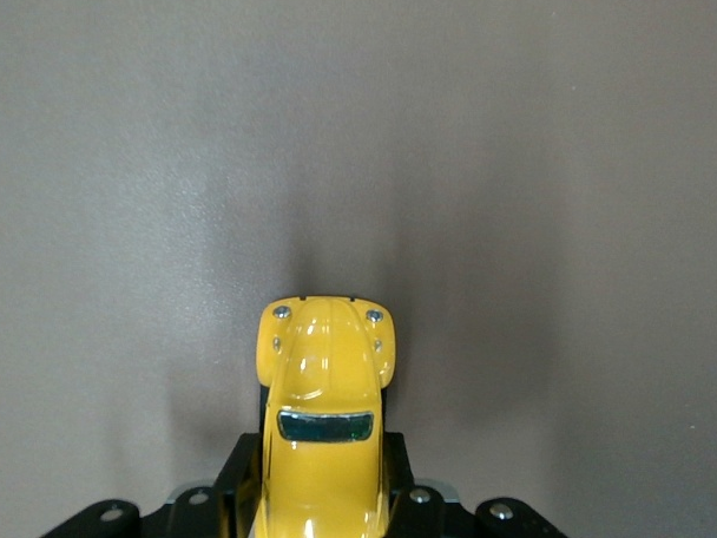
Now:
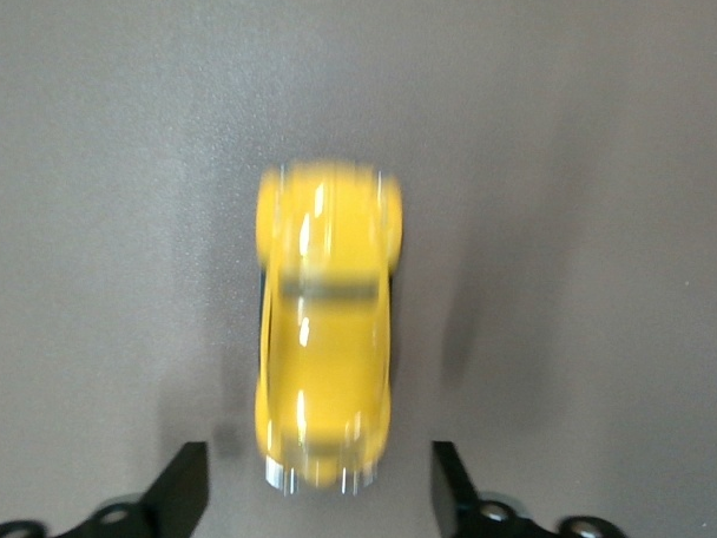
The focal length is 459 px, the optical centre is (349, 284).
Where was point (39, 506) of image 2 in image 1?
out of view
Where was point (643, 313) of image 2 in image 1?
out of view
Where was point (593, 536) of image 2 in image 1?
on the gripper
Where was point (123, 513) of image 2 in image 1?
on the gripper
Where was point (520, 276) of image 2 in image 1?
out of view
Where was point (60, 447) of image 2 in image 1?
out of view
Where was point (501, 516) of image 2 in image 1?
on the gripper
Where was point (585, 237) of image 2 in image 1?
out of view
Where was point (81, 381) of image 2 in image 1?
out of view
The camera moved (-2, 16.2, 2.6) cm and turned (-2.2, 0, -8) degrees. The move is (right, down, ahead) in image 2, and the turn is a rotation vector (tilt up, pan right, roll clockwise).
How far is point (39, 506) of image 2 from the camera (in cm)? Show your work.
Match in image 1: out of view, so can't triangulate
Estimated depth ≈ 16.1 cm
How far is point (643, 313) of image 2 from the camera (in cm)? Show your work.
Match in image 1: out of view, so can't triangulate
Estimated depth ≈ 16.8 cm
